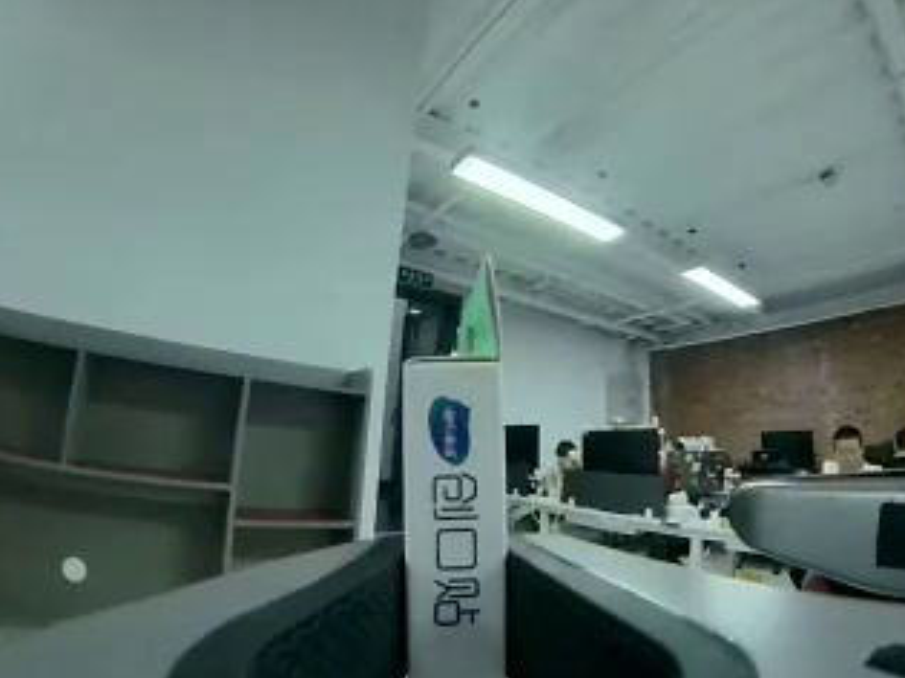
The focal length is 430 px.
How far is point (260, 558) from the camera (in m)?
0.829
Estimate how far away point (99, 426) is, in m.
0.717
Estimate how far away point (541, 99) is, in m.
2.035
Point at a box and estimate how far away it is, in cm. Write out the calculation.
Pixel: (455, 578)
Edge pixels: (403, 541), (507, 541)
Span in the image = 507 - 403 = 104 px
True span ≈ 2.5 cm
Distance = focal length · true span / span in the image = 430 · 2.5 / 104 = 10.3 cm
